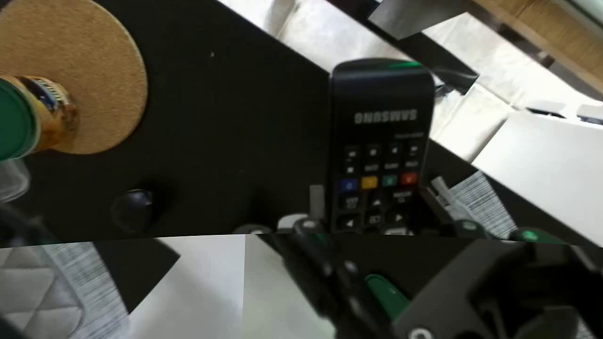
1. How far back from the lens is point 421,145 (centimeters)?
The camera sees point 421,145 at a depth of 14.1 cm.
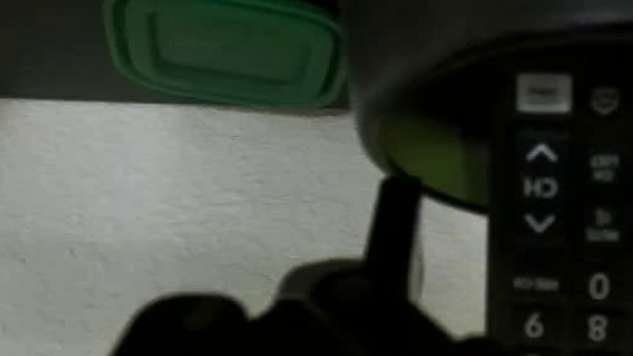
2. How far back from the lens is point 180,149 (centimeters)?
The camera sees point 180,149 at a depth of 42.2 cm.
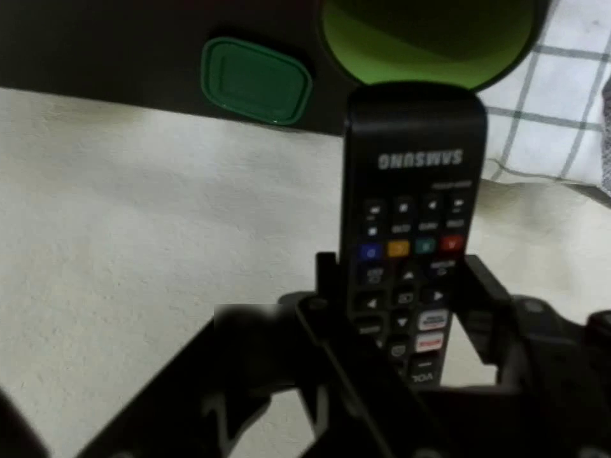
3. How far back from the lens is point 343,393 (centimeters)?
The camera sees point 343,393 at a depth of 8.8 cm.
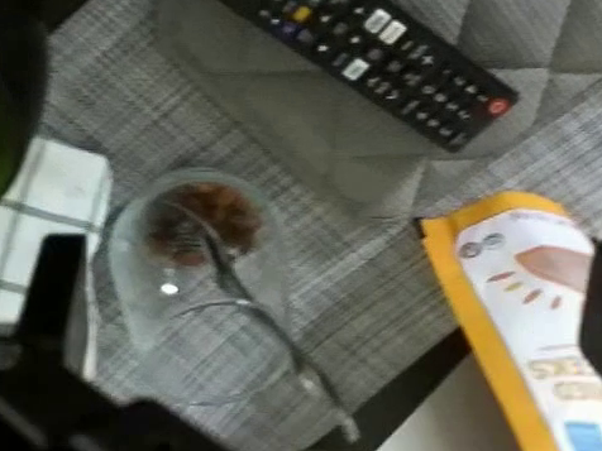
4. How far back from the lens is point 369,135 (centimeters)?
The camera sees point 369,135 at a depth of 48.4 cm.
